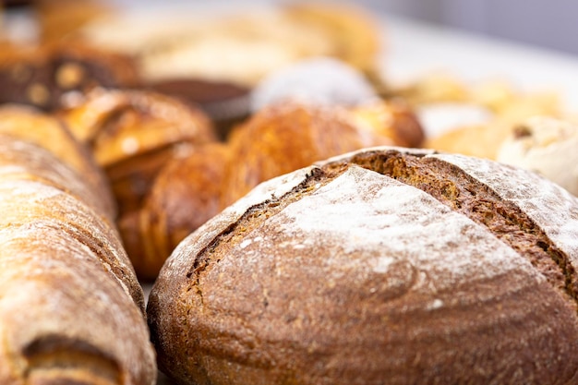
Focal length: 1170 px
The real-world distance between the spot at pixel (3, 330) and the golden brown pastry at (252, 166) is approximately 7.4 in.
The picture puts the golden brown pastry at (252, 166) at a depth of 21.0 in.
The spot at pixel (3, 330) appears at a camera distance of 14.6 in.
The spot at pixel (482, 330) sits 15.4 in from the camera.
